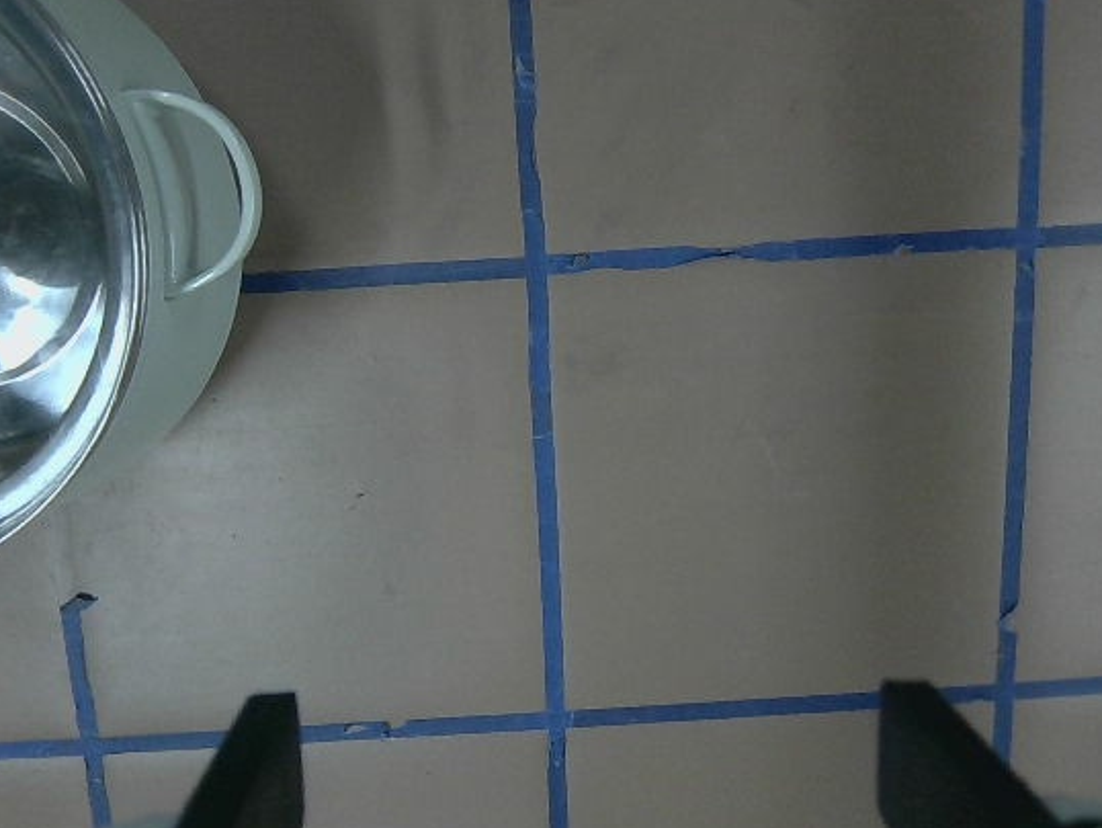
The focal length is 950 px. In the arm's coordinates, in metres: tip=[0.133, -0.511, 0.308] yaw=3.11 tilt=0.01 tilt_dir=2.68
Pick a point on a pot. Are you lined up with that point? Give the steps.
Pot: pixel (60, 205)
Where the gripper would land: (530, 409)
Gap right in the picture ≈ -0.201 m
Gap up in the picture ≈ 0.101 m
Picture right, in the arm's axes = (cos(yaw), sin(yaw)) = (cos(3.11), sin(3.11)) = (-1.000, 0.032)
Picture up, in the arm's axes = (-sin(yaw), cos(yaw)) = (-0.032, -1.000)
Move = gap right × picture right + gap up × picture up = -0.201 × (-1.000, 0.032) + 0.101 × (-0.032, -1.000) = (0.198, -0.107) m
Target = tip + move = (0.133, -0.511) + (0.198, -0.107) = (0.331, -0.618) m
Distance to move = √(0.198² + (-0.107)²) = 0.225 m
Lined up (within 0.02 m)? 0.225 ≥ 0.02, so no
